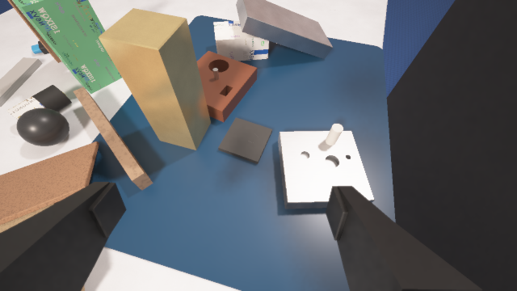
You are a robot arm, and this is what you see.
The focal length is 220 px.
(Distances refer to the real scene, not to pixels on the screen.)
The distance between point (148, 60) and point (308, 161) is 6.3 inches.
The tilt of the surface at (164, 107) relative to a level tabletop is 90 deg.
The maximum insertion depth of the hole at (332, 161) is 0.3 inches.
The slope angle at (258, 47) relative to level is 90 deg.
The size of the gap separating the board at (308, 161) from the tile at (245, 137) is 0.4 inches.
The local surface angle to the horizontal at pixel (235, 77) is 0 deg.
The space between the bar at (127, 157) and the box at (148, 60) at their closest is 1.2 inches.
